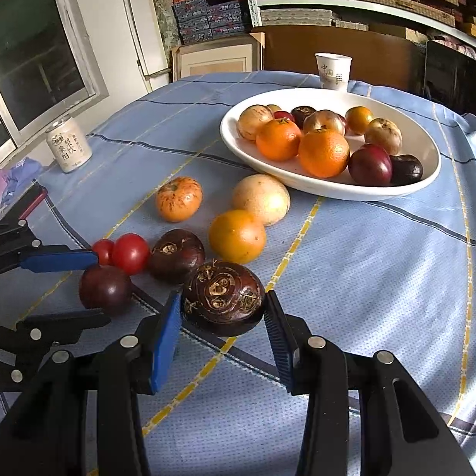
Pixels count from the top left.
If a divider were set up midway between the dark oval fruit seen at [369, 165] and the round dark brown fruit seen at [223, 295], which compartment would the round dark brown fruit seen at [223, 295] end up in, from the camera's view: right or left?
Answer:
left
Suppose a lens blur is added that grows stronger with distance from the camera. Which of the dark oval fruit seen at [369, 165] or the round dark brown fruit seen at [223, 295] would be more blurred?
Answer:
the dark oval fruit
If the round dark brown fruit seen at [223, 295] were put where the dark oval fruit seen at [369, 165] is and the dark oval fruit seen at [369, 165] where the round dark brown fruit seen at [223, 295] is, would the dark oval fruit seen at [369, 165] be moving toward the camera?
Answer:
yes
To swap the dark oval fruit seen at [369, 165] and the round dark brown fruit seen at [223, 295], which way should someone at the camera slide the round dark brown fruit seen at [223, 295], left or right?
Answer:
right
